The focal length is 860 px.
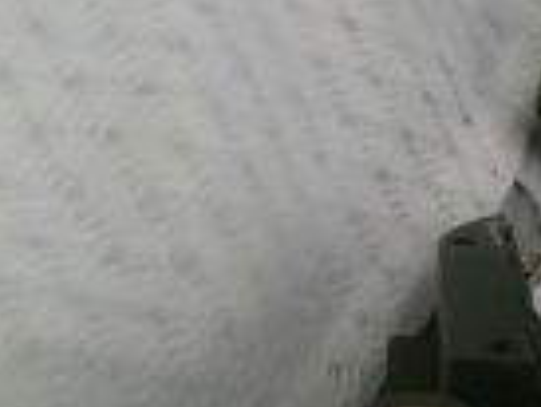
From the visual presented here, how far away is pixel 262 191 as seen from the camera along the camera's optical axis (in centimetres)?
11.2

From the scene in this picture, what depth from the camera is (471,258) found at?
0.094 meters

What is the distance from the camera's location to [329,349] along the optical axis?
100 millimetres

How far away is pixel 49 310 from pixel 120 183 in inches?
0.67

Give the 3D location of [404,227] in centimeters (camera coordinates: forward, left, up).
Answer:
(10.8, -1.7, -0.3)

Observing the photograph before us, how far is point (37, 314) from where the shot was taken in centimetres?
9.7

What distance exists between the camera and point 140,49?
0.374 ft

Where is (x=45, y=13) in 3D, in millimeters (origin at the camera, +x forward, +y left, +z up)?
(112, 26, 22)

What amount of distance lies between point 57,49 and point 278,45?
0.028m

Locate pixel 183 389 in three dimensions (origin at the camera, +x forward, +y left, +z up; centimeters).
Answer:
(10.0, 1.0, -2.1)

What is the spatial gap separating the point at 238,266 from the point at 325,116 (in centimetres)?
2.5

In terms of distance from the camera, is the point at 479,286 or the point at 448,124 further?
the point at 448,124

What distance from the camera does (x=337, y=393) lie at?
0.095m

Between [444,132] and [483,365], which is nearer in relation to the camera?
[483,365]

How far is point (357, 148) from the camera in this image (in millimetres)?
119

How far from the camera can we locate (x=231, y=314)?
10.5 centimetres

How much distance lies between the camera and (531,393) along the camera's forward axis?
7.4 cm

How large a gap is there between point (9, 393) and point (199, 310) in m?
0.022

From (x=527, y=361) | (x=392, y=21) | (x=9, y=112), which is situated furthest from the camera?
(x=392, y=21)

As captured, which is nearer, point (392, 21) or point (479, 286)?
point (479, 286)

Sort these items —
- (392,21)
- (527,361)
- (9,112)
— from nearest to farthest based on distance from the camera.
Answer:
(527,361) → (9,112) → (392,21)
